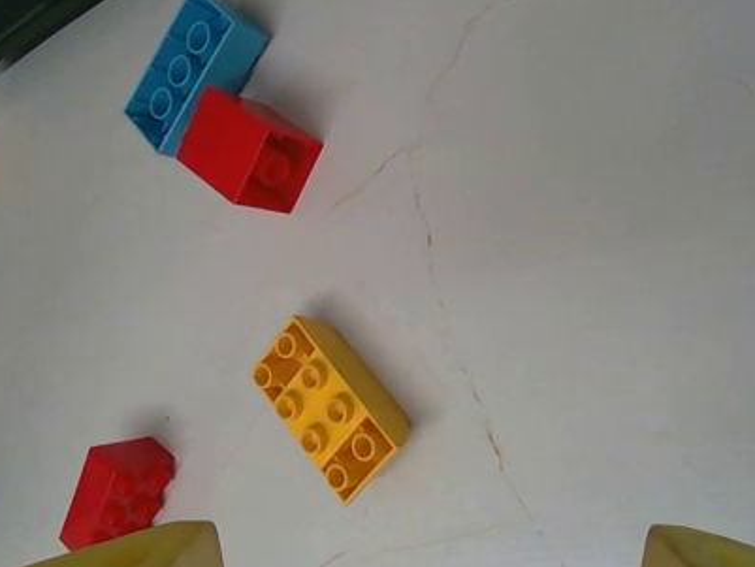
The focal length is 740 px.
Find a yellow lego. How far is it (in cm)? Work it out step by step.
Pixel: (328, 405)
Opposite edges: (278, 338), (382, 467)
Apparent span = √((382 − 278)² + (467 − 338)²) = 166 px
Real span ≈ 6.1 cm
Distance = focal length × real span / apparent span = 740 × 6.1 / 166 = 27.2 cm
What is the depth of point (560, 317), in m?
0.238
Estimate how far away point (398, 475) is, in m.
0.268
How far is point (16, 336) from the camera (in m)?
0.395
